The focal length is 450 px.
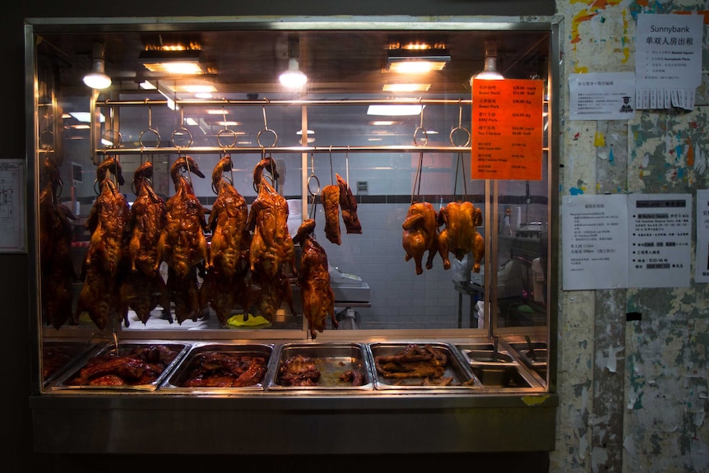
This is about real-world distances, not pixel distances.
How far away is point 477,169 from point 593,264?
787mm

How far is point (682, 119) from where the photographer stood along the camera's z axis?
2.38 meters

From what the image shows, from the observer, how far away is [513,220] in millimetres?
2836

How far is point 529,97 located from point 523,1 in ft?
1.74

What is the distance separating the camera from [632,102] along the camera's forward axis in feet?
7.75

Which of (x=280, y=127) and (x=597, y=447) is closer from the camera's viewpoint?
(x=597, y=447)

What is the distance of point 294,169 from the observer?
10.5 feet

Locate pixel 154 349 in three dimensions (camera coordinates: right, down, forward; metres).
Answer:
(-1.27, 0.72, 2.88)

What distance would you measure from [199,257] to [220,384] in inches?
29.1

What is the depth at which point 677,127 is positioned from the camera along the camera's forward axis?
2375 mm

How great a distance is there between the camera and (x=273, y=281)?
2.68 meters

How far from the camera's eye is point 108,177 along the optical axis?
265cm

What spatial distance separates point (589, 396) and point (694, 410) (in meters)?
0.57

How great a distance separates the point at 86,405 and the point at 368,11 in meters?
2.48

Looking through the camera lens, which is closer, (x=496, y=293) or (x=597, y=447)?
(x=597, y=447)

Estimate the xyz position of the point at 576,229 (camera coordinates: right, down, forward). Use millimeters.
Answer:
(1161, -39, 2365)

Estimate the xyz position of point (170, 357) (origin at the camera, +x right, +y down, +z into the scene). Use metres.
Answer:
(-1.17, 0.77, 2.89)

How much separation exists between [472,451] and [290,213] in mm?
1868

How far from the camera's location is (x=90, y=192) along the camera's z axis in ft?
9.59

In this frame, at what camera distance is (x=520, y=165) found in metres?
2.37

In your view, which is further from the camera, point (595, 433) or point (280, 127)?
point (280, 127)
